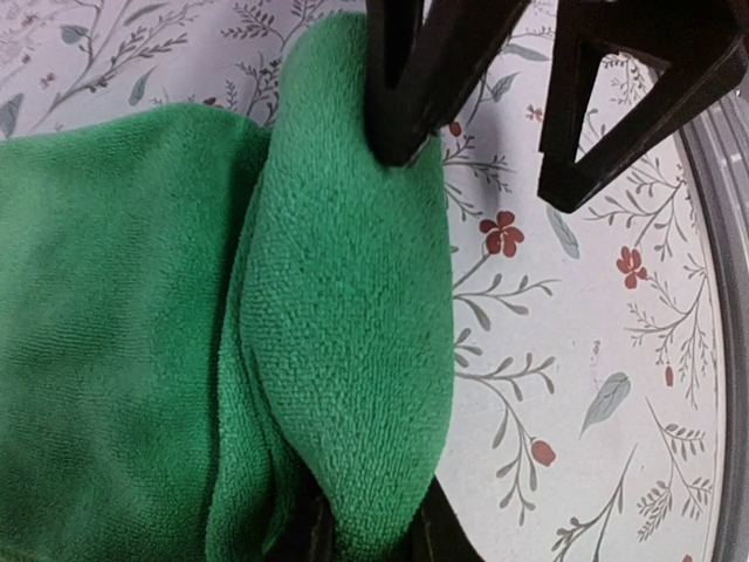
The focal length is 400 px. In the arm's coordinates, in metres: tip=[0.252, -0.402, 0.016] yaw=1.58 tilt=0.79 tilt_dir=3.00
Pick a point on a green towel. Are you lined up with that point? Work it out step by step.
Green towel: at (227, 305)
Where the gripper would land if it went straight down: (365, 469)
Error right in the picture ≈ -0.040 m
Error up in the picture ≈ 0.044 m
Picture right, in the arm's axes = (cos(yaw), sin(yaw)) = (cos(1.58), sin(1.58)) = (-0.009, 1.000)
Picture up, in the arm's axes = (-sin(yaw), cos(yaw)) = (-1.000, -0.009)
Move = error right × picture right + error up × picture up = -0.040 × (-0.009, 1.000) + 0.044 × (-1.000, -0.009) = (-0.044, -0.040) m
New position = tip + move = (0.252, -0.402) + (-0.044, -0.040) = (0.208, -0.442) m
Distance to move = √((-0.044)² + (-0.040)²) = 0.059 m
Lined up (within 0.02 m)? 0.059 ≥ 0.02, so no
